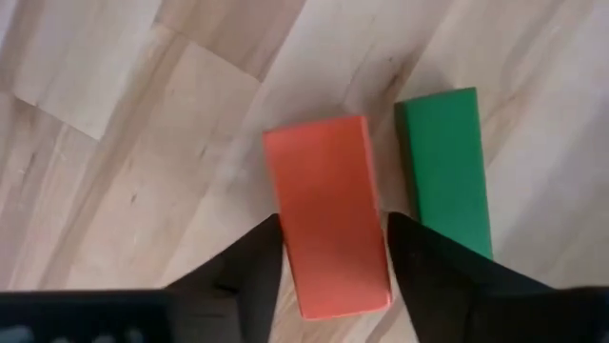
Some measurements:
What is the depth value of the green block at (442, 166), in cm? 10.3 centimetres from the camera.
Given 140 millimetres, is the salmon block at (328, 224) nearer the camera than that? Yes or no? Yes
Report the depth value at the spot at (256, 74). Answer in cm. Estimated at 11.2 centimetres.
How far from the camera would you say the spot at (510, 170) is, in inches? Estimated at 4.6 inches.
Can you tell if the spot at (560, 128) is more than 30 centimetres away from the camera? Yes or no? No
